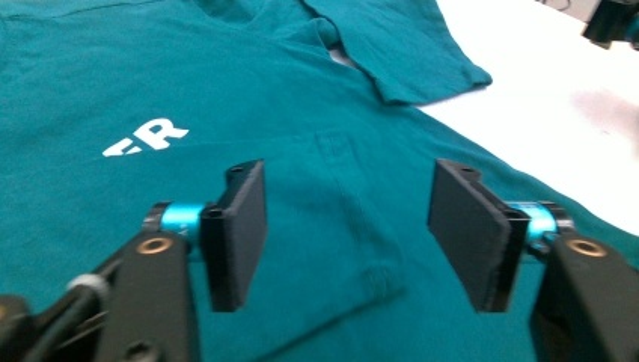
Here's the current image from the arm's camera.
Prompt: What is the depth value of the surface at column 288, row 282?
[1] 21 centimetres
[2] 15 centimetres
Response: [2] 15 centimetres

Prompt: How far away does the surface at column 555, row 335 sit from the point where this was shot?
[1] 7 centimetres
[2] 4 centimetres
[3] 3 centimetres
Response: [1] 7 centimetres

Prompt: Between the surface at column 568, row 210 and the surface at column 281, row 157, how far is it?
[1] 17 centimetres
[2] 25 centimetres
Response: [1] 17 centimetres

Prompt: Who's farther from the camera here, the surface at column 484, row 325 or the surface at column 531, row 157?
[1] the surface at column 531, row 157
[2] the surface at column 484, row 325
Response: [1] the surface at column 531, row 157

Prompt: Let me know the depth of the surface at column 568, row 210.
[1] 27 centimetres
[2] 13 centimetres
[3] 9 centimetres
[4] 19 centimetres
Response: [4] 19 centimetres

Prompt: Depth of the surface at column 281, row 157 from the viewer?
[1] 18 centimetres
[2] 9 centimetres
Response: [1] 18 centimetres

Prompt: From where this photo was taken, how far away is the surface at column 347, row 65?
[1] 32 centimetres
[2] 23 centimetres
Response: [2] 23 centimetres

